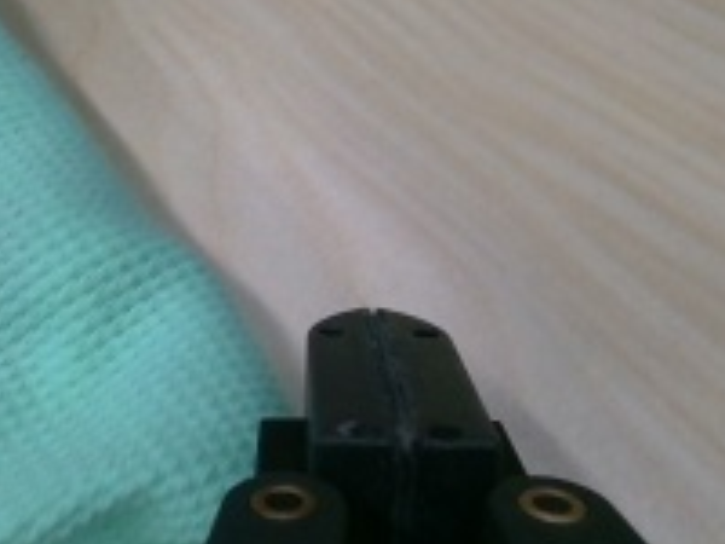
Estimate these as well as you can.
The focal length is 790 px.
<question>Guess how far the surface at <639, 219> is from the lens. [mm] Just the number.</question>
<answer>144</answer>
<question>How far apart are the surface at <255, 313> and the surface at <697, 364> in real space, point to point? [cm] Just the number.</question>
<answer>7.3</answer>
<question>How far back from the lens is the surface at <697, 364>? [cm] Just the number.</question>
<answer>13.2</answer>
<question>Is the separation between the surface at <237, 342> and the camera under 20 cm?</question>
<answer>Yes</answer>
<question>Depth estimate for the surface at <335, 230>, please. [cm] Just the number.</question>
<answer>14.1</answer>
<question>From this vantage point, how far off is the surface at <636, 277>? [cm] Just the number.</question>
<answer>13.9</answer>
